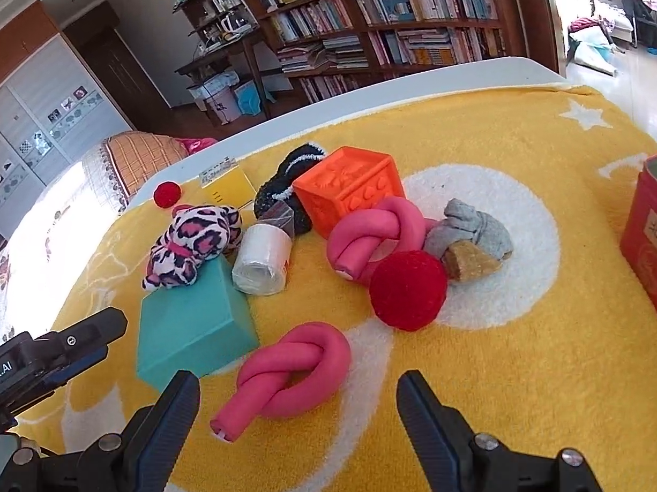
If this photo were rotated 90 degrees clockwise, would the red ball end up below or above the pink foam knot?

below

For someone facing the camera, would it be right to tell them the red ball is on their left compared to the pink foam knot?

yes

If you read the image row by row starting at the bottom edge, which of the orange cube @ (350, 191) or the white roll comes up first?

the white roll

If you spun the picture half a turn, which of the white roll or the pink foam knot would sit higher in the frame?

the pink foam knot

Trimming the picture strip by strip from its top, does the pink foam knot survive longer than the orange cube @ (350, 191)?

yes

